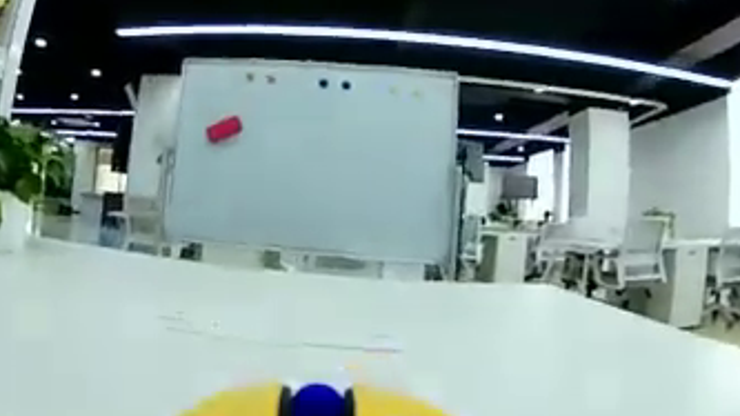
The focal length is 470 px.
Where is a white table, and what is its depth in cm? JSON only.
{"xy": [656, 405], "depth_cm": 28.8}
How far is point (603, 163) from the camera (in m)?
5.734
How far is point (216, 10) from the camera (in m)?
4.322
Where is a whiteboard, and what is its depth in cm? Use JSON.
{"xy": [312, 161], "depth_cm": 142.6}
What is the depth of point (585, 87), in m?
5.305
